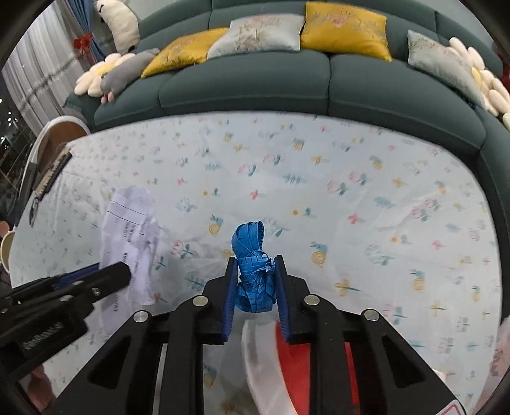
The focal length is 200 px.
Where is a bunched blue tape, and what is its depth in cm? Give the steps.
Pixel: (253, 271)
Opposite edges: (238, 268), (275, 266)
Apparent span = √((275 - 238)² + (268 - 266)²) = 37 px
Actual span ≈ 2.1 cm
Depth = focal length · actual span / apparent span = 200 · 2.1 / 37 = 11.4 cm
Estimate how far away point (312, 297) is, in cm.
7.7
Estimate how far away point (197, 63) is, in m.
0.673
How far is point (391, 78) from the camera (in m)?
0.421
